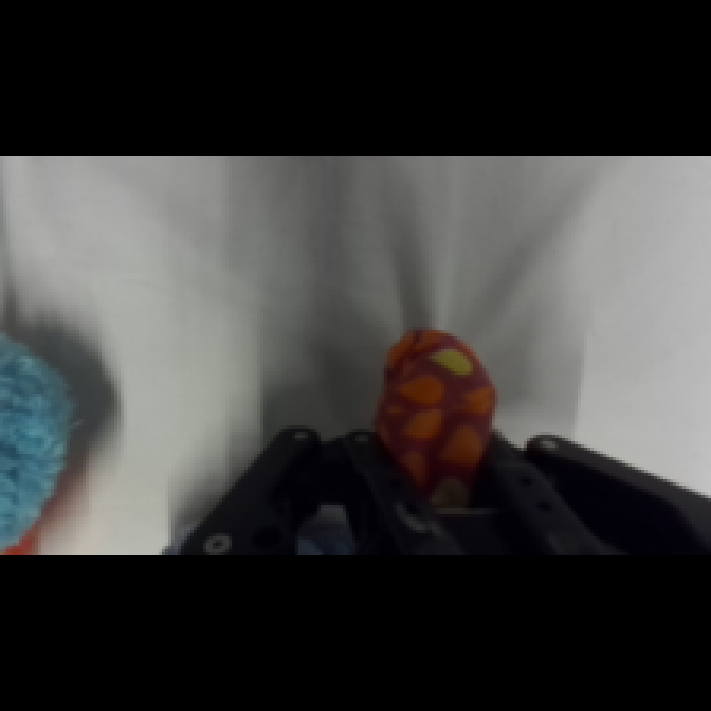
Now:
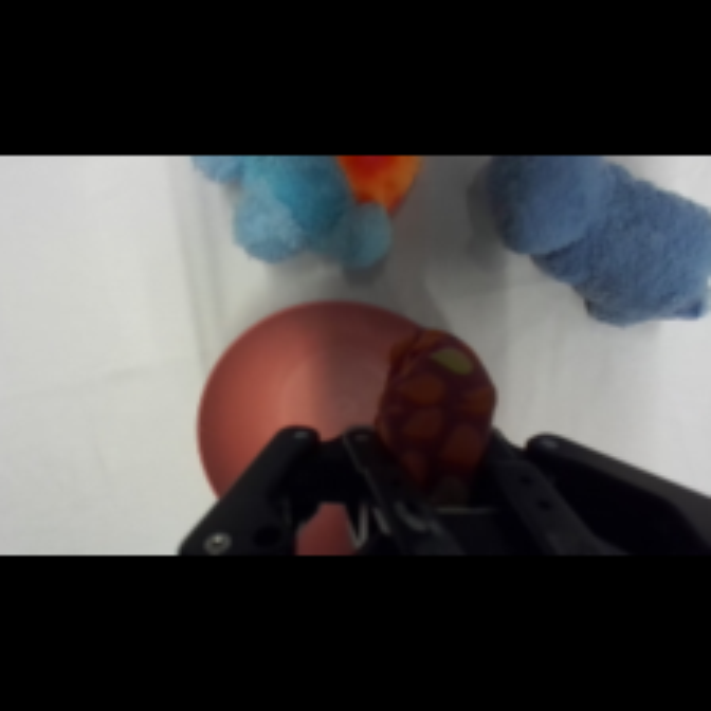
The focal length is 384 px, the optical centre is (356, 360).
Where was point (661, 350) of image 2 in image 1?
out of view
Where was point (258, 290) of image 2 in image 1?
out of view
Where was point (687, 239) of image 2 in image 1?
out of view
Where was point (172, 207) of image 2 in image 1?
out of view
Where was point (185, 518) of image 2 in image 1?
out of view
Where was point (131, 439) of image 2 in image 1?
out of view
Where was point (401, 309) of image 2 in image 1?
out of view
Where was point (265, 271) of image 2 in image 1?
out of view
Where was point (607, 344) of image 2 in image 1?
out of view
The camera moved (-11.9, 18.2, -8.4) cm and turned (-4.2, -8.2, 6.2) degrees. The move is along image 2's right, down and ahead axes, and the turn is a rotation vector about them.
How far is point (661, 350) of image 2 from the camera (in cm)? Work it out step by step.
Same point in image 1: out of view, so can't triangulate
Estimated depth: about 27.9 cm
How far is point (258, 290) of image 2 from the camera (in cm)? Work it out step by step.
Same point in image 1: out of view, so can't triangulate
Estimated depth: about 28.2 cm
